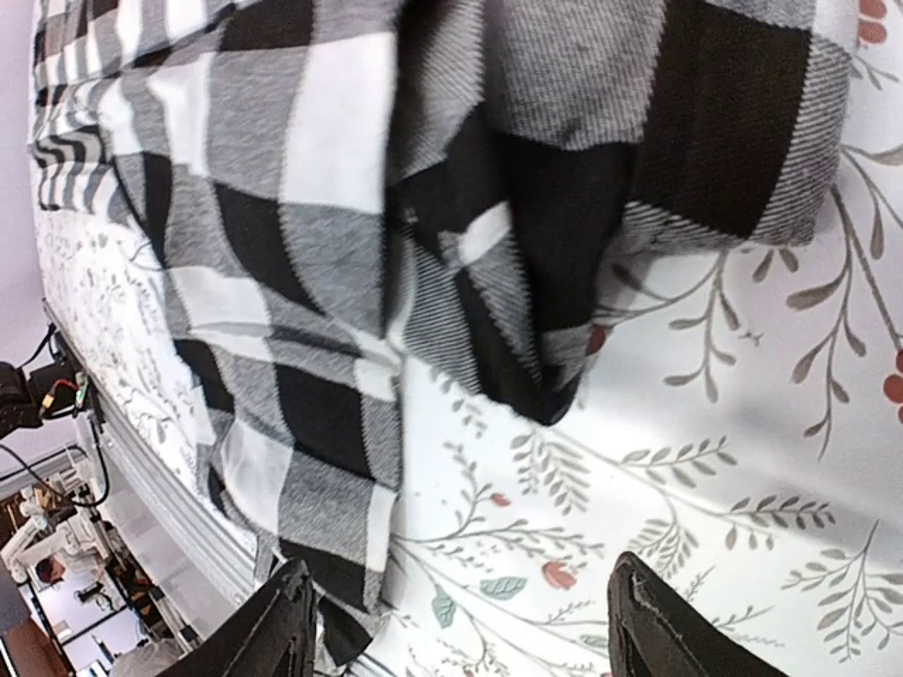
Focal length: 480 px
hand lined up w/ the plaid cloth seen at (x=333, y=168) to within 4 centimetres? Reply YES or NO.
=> NO
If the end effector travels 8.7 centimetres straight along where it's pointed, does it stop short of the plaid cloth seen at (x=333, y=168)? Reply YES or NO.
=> NO
